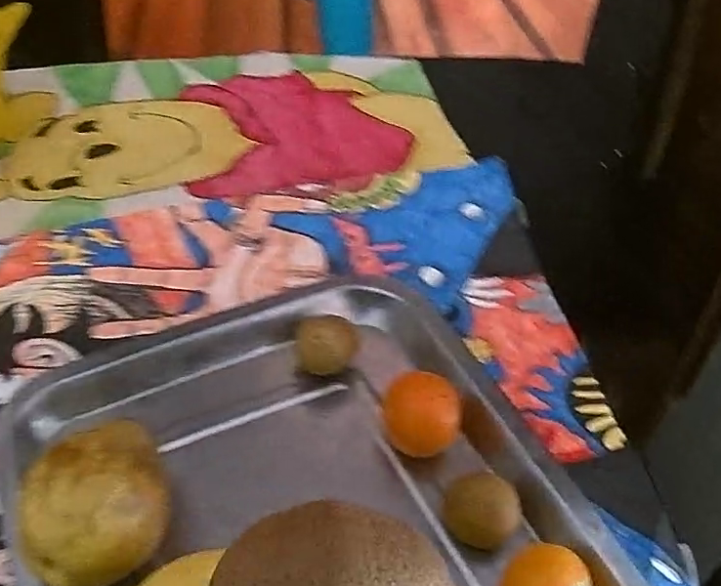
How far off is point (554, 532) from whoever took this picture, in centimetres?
25 cm

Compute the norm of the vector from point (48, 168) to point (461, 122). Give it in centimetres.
61 cm

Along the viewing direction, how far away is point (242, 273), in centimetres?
36 cm

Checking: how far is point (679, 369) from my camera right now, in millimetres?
955 mm

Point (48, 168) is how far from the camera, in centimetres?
46 cm

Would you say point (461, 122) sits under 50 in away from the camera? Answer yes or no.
yes

